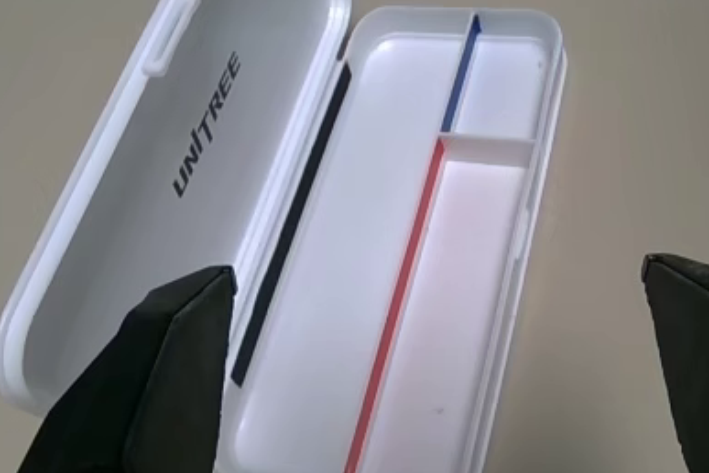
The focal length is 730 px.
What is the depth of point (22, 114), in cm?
33.4
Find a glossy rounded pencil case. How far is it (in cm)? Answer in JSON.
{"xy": [420, 275], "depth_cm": 25.4}
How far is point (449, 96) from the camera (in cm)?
28.1
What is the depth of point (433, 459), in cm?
22.4
